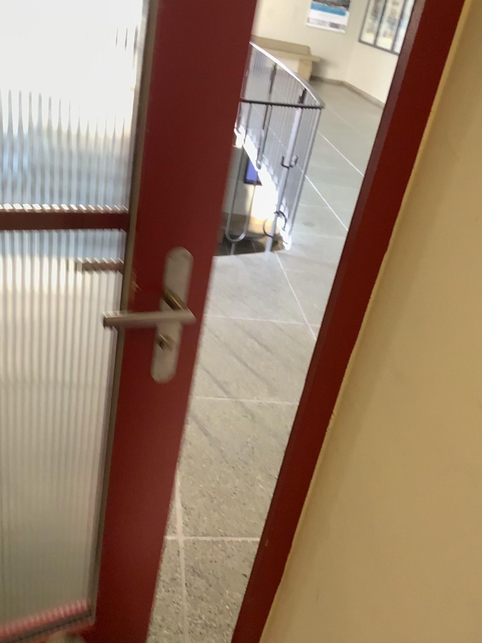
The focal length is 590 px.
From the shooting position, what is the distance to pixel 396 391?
0.42 metres

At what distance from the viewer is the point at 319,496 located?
0.55 m

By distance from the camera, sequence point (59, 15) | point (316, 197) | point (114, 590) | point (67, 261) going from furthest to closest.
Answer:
point (316, 197), point (67, 261), point (114, 590), point (59, 15)

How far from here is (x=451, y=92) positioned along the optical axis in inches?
15.0

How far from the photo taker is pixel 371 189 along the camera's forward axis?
0.45m

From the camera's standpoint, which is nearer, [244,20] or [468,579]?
[468,579]

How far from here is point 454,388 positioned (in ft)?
1.14

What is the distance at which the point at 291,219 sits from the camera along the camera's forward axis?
3.85 metres

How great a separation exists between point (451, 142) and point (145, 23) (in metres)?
0.47

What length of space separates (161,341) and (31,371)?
0.77 metres

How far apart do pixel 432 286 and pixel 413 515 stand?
15cm

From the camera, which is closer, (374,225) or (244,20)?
(374,225)

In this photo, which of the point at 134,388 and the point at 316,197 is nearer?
the point at 134,388

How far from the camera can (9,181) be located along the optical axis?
98cm

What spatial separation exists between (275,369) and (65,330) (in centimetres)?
131

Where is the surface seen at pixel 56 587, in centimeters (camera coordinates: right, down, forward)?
(-49, 71, 158)

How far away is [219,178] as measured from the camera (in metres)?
0.79

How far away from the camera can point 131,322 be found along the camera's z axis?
2.90 ft

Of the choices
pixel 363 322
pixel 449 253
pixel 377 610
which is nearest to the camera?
pixel 449 253

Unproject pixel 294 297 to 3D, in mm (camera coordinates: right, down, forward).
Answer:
(294, -133, 3258)

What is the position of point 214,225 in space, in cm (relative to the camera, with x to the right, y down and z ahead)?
(-4, -13, 83)

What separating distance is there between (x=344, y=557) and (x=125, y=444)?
59 centimetres

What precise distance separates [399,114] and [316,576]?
0.40 metres
